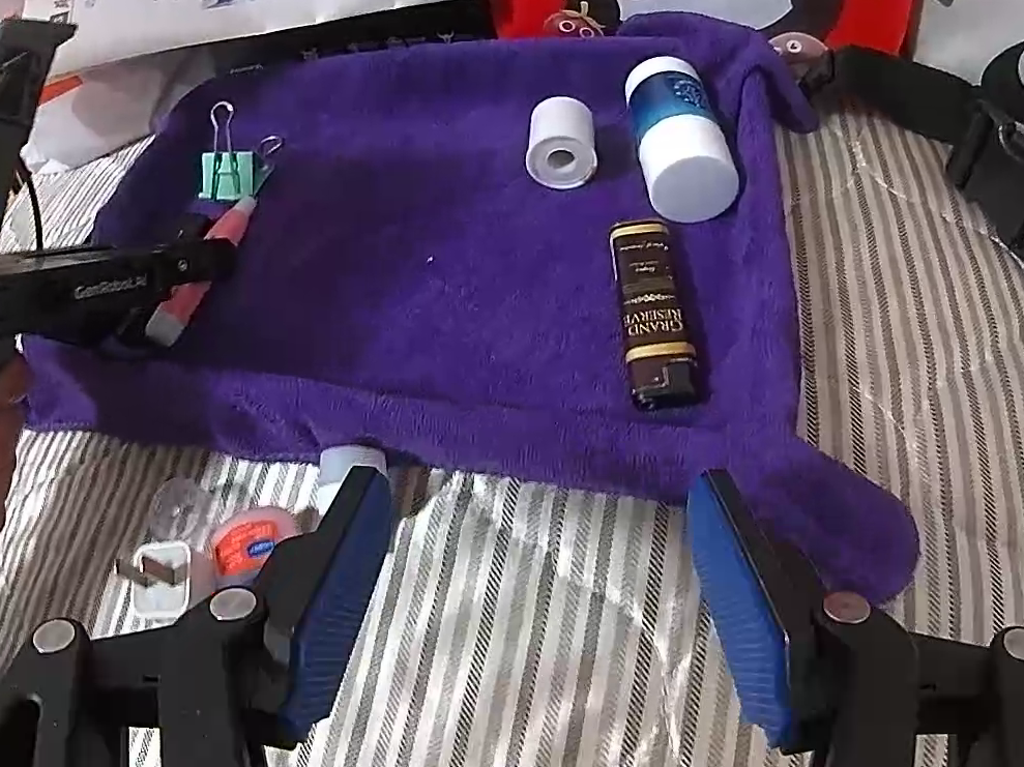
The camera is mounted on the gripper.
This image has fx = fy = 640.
To place the white tape roll at the white plug, which direction across the image would it travel, left or right?
left

Horizontally in the photo, is the path from the blue-and-white bottle to the white plug to the right or to the left?
left

Quick one: in the image, is the dark lighter right of the white plug or left of it?
right

Is the dark lighter too wide to fit between the fingers when they open to 40 millimeters? True or false?
false

If the robot picked up the dark lighter, which way would it have to carry it in the image to reach the blue-and-white bottle, down or up?
up

Is the white tape roll too wide to fit between the fingers when they open to 10 millimeters? True or false?
true

does moving the white tape roll to the white plug mean bringing it closer to the camera or farther from the camera?
closer

Which way does the white plug have to go in the picture to reach the dark lighter? Up or down?
up

